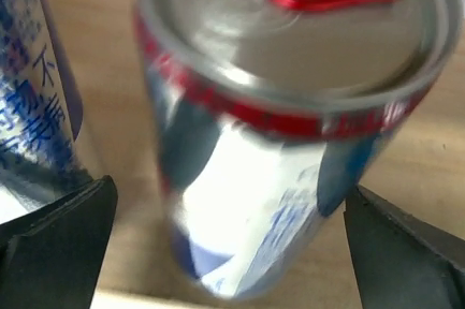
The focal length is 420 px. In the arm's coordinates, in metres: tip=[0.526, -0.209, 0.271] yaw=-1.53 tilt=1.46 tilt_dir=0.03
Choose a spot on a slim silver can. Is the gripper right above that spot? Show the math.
Slim silver can: at (295, 97)
Where the gripper would land: (228, 192)
Error right in the image ≈ 0.000 m
Error up in the image ≈ -0.029 m, after correcting for the viewing angle (in raw pixels, the point is above the landing spot)
Image right, in the arm's axes = (cos(yaw), sin(yaw)) = (cos(-1.53), sin(-1.53)) = (0.041, -0.999)
Image up, in the arm's axes = (-sin(yaw), cos(yaw)) = (0.999, 0.041)
Move = error right × image right + error up × image up = 0.000 × (0.041, -0.999) + (-0.029) × (0.999, 0.041) = (-0.029, -0.001) m
New position = tip + move = (0.526, -0.209) + (-0.029, -0.001) = (0.497, -0.210) m
Distance to move = √((-0.029)² + (-0.001)²) = 0.029 m
Lined up (within 0.02 m)? 0.029 ≥ 0.02, so no
